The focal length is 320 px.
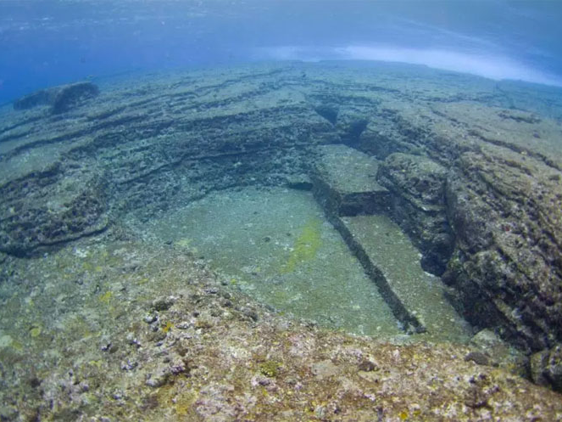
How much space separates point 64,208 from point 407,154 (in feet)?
27.9

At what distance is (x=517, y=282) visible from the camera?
14.2 feet

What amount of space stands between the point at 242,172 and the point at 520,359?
854 cm

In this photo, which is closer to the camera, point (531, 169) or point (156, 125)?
point (531, 169)

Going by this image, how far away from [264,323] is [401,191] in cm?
479

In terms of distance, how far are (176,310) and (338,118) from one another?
9862mm

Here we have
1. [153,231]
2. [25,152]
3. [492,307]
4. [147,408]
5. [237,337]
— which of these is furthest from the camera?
[25,152]

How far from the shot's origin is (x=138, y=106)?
40.1ft

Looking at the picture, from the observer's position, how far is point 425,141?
28.5 feet

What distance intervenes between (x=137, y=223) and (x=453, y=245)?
7.47 metres

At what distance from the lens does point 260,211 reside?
9.13 meters

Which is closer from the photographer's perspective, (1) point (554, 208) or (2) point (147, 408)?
(2) point (147, 408)

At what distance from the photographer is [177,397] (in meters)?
2.99

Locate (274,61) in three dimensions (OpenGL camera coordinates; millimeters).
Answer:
(-534, 12061, -26060)

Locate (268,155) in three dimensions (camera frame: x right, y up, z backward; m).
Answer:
(-0.43, 1.87, -10.94)

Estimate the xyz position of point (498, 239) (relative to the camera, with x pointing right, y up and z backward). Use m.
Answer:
(3.29, -0.42, -4.87)

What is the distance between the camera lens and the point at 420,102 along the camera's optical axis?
1215 cm

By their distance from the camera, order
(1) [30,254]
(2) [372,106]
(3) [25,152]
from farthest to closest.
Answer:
(2) [372,106]
(3) [25,152]
(1) [30,254]

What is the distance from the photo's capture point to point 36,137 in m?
10.9

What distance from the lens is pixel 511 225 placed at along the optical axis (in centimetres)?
490

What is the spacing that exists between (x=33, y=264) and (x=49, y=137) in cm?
583

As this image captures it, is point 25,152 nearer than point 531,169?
No

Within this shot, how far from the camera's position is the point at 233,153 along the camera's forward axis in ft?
35.1
